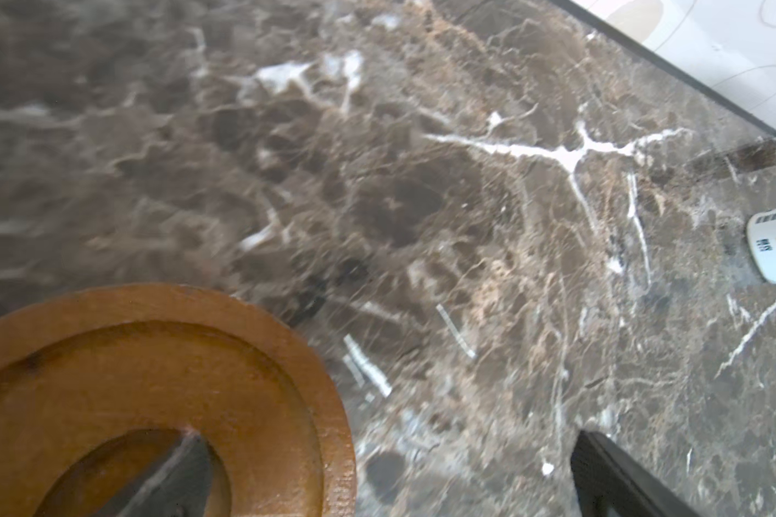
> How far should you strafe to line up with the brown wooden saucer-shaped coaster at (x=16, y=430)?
left: 7.8cm
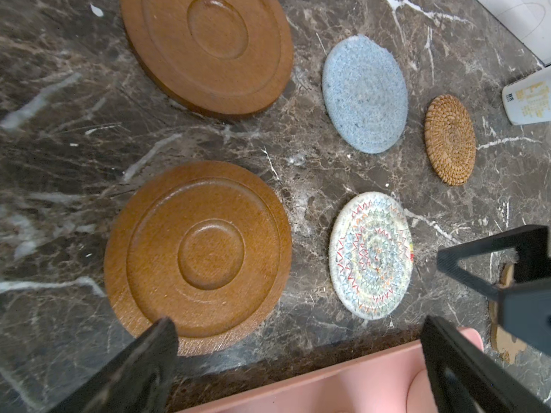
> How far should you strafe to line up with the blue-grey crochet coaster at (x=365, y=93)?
right: 6.2cm
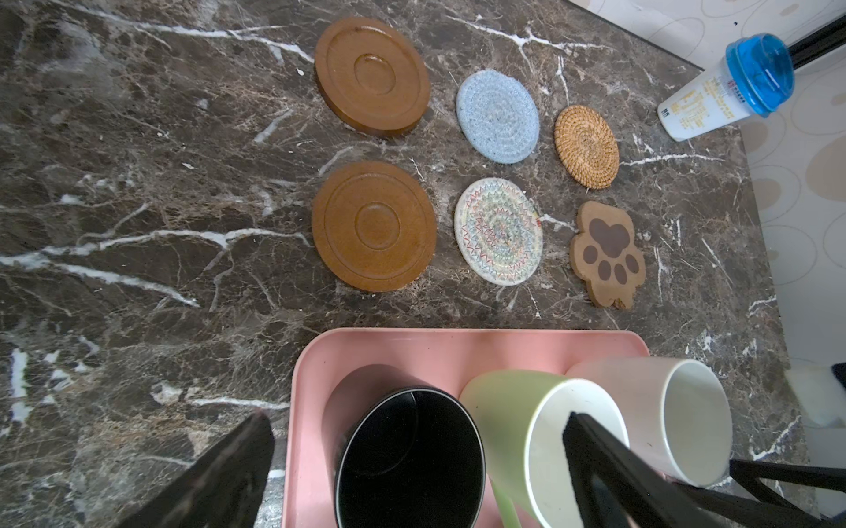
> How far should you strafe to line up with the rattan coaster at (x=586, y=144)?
right: 21.2cm
